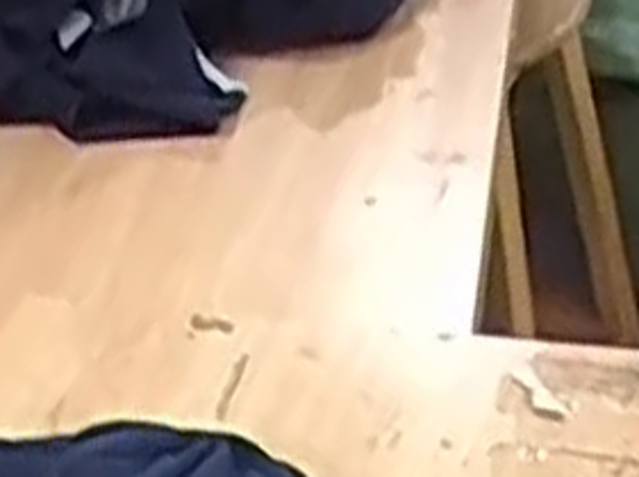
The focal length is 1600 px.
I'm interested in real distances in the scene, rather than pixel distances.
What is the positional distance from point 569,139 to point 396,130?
510 millimetres

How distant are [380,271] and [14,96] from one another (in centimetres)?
29.9

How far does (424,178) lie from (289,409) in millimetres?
238

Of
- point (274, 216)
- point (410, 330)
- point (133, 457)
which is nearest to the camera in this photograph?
point (133, 457)

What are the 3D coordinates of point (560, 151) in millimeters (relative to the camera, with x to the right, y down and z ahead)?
(212, -77, 1409)

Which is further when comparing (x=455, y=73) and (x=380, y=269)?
(x=455, y=73)

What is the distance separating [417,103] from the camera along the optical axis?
934mm

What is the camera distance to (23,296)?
0.778 m

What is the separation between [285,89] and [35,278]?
0.226 m

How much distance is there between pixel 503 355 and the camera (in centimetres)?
70.1

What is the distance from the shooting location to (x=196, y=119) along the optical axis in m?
0.948

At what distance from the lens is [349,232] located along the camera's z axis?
872 millimetres

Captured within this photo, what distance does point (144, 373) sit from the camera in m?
0.726

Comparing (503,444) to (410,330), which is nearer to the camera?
(503,444)

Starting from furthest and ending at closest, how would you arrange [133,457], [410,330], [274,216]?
[274,216], [410,330], [133,457]

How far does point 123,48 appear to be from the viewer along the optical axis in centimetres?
96.3

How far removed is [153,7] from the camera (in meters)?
0.956

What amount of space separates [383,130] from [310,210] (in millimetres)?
73

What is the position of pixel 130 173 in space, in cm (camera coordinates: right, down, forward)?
(-11.0, -3.8, 93.2)

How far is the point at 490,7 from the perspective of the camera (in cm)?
105.1

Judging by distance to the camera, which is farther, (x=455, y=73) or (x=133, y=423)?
(x=455, y=73)

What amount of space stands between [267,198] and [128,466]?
0.302 m

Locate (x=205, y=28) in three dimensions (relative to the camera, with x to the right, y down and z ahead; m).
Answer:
(-0.069, -0.128, 0.973)
